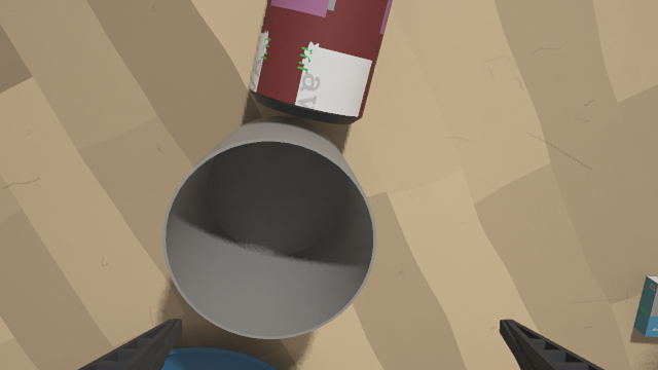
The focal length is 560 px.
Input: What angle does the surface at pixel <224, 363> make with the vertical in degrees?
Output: 72
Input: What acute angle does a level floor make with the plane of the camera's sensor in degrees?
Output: 15
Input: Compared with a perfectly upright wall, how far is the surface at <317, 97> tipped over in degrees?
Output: 84
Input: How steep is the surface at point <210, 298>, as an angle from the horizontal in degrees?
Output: 89
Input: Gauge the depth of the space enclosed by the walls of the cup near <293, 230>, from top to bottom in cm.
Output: 8
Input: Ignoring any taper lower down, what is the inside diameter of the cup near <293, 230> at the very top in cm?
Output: 8
